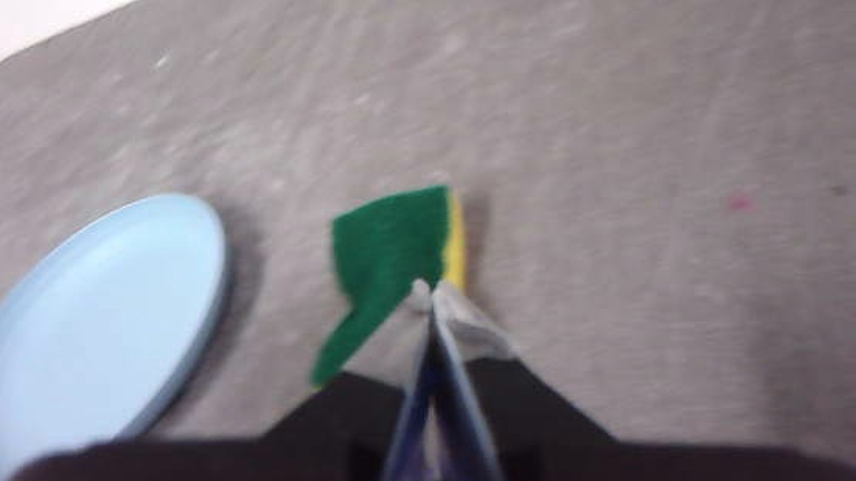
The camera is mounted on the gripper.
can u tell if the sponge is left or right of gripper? left
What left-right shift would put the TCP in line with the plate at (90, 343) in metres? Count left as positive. 0.21
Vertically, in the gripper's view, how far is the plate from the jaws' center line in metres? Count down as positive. 0.18
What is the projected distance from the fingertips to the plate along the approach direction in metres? 0.24
